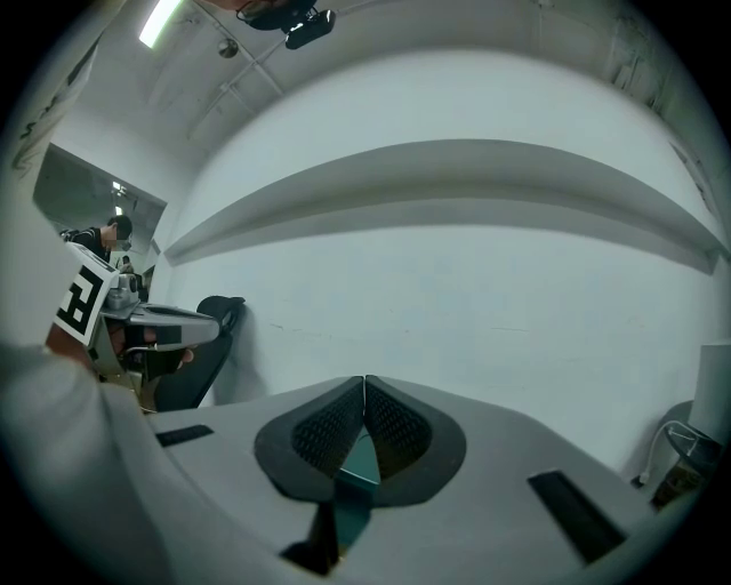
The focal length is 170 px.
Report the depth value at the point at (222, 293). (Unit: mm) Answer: 789mm
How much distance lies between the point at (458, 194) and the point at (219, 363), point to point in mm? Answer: 896mm
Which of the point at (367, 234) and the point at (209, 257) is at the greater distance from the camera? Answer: The point at (209, 257)
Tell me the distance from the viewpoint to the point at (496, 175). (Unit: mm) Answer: 375mm
